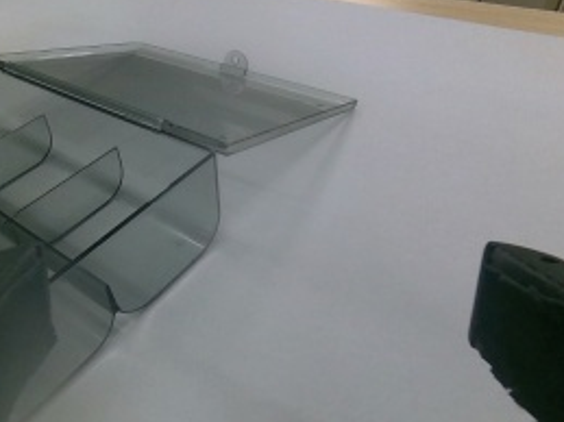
### distance from camera to the dividers at (7, 188)?
I'd estimate 23.1cm.

### I want to know how far the spot at pixel (107, 192) is from the camera.
Depth: 21.9cm.

### Check which of the spot at pixel (260, 155) and the spot at pixel (162, 72) is farther from the camera.
The spot at pixel (162, 72) is deeper.

### Which is the more faraway one, the spot at pixel (353, 125) or the spot at pixel (477, 407)?
The spot at pixel (353, 125), by depth.

### Answer this for the image: the spot at pixel (64, 242) closer to the camera than the spot at pixel (14, 381)?
no

### Say how far the dividers at (7, 188) is from the spot at pixel (162, 72).
Around 13.8cm.

